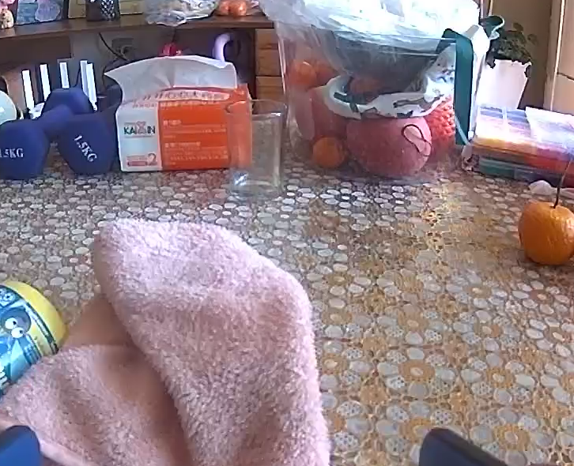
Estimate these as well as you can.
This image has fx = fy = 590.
Please tell me whether the point at (x=121, y=190) or the point at (x=455, y=292) is farther from the camera. Answer: point at (x=121, y=190)
Nearer to camera: the point at (x=536, y=193), or the point at (x=375, y=249)? Answer: point at (x=375, y=249)
In terms of distance to the camera, which is greater: the point at (x=10, y=238) or the point at (x=432, y=178)? Answer: point at (x=432, y=178)
Estimate the camera's range to the point at (x=461, y=238). (in millimetres) Number only. Answer: 341
